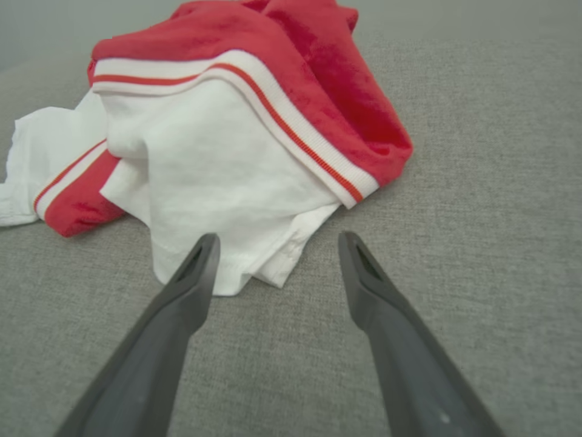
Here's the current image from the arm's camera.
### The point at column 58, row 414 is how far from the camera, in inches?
approx. 4.2 inches

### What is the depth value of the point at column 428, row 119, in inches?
approx. 6.7 inches

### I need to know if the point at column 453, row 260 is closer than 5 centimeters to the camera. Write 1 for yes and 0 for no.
0

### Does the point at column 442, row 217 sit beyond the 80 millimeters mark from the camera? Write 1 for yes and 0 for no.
1

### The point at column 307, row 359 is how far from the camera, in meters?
approx. 0.106 meters

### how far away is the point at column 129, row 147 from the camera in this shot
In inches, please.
approx. 5.1 inches

